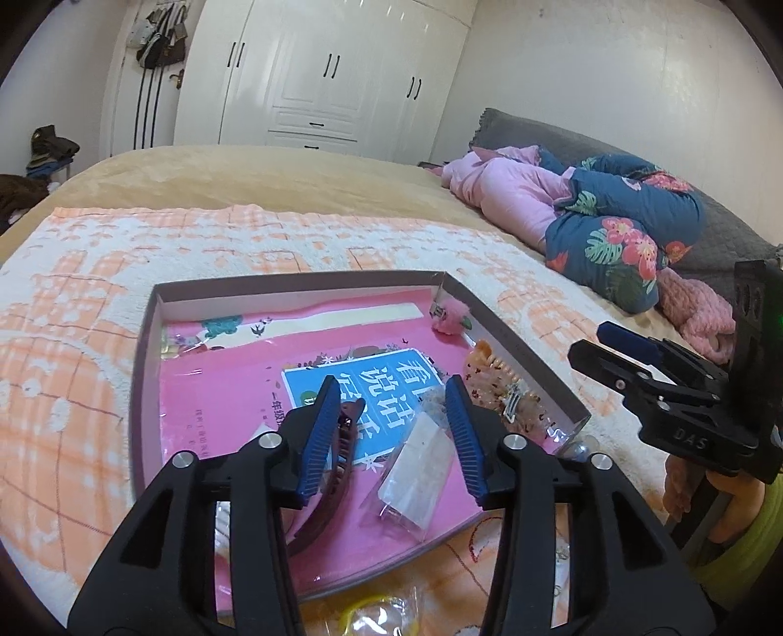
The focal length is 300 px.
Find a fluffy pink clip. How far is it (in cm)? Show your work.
Pixel: (449, 316)
Edge pixels: (448, 298), (451, 334)
Span in the image = sqrt((451 - 448)^2 + (334 - 298)^2) = 36 px
True span ≈ 3.6 cm
Distance = focal length * true span / span in the image = 300 * 3.6 / 36 = 30.0 cm
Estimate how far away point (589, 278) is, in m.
0.614
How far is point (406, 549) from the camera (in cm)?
12.7
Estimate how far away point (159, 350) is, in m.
0.175
